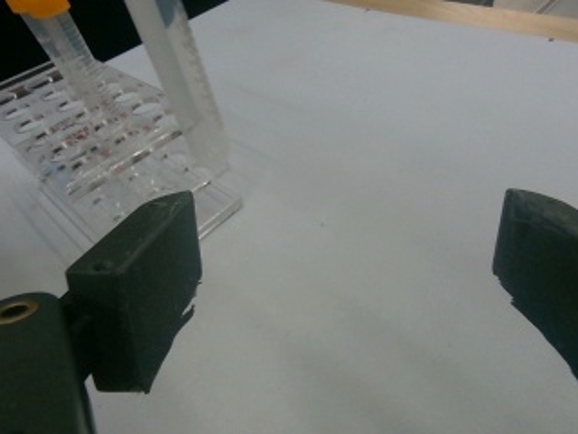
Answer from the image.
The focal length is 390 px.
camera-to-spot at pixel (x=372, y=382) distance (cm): 17
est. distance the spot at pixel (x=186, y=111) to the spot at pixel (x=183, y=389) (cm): 13
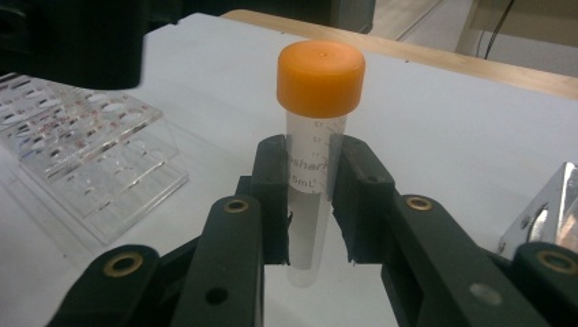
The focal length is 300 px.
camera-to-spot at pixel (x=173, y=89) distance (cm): 36
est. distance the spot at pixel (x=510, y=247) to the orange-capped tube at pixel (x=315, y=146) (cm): 17
